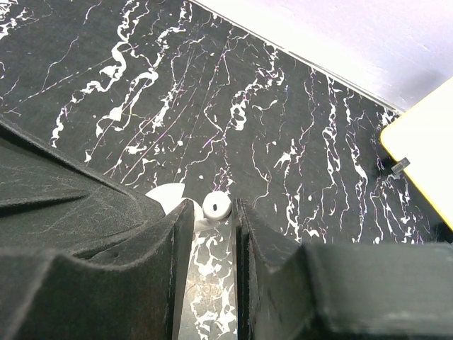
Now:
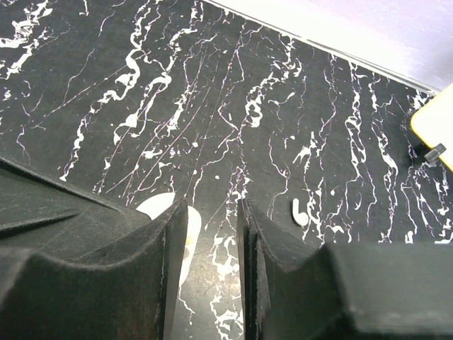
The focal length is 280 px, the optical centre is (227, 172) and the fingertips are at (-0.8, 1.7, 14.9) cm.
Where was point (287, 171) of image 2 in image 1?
[269, 175]
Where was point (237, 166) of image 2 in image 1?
[221, 167]
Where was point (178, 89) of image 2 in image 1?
[165, 86]
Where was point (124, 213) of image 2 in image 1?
[135, 199]
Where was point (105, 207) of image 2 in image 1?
[116, 191]
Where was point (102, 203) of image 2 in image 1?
[112, 186]
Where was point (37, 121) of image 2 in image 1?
[12, 106]
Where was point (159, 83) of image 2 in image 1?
[146, 79]
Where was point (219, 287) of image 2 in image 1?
[200, 288]
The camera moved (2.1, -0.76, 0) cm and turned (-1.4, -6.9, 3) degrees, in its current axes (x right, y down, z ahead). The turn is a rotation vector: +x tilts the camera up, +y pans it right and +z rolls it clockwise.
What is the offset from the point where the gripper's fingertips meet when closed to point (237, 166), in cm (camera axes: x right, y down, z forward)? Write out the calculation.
Match in image 1: (221, 167)
Lens distortion: small
Corrected for the turn = (221, 167) rotated by (1.4, 6.9, -3) degrees = (254, 160)
Disparity in x = 254 - 237 = 17 px
Pixels from centre = 254 - 227 = 27 px
Depth = (focal length × move right - pixels from centre × move ahead) / disparity = (280 × 2.1 - 27 × 0) / 17 = (588 - 0) / 17 = 588 / 17 = 34.6 cm
Right of the camera = (x - centre x) × depth / focal length = (237 - 227) × 34.6 / 280 = 1.2 cm
Down from the camera = (y - centre y) × depth / focal length = (166 - 172) × 34.6 / 280 = -0.7 cm
From the fingertips = (right, down, depth) - fingertips = (1.2, -0.7, 34.6) - (-0.8, 1.7, 14.9) = (2.0, -2.4, 19.7) cm
If I closed now, would that point be between the fingertips? no
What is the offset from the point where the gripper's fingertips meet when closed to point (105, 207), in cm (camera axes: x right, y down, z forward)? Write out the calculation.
Match in image 1: (116, 191)
Lens distortion: small
Corrected for the turn = (116, 191) rotated by (1.4, 6.9, -3) degrees = (154, 188)
Disparity in x = 154 - 105 = 49 px
Pixels from centre = 154 - 227 = -73 px
Depth = (focal length × move right - pixels from centre × move ahead) / disparity = (280 × 2.1 - (-73) × 0) / 49 = (588 - 0) / 49 = 588 / 49 = 12.0 cm
Right of the camera = (x - centre x) × depth / focal length = (105 - 227) × 12.0 / 280 = -5.2 cm
Down from the camera = (y - centre y) × depth / focal length = (207 - 172) × 12.0 / 280 = 1.5 cm
From the fingertips = (right, down, depth) - fingertips = (-5.2, 1.5, 12.0) - (-0.8, 1.7, 14.9) = (-4.4, -0.2, -2.9) cm
If I closed now, would that point be between the fingertips? no
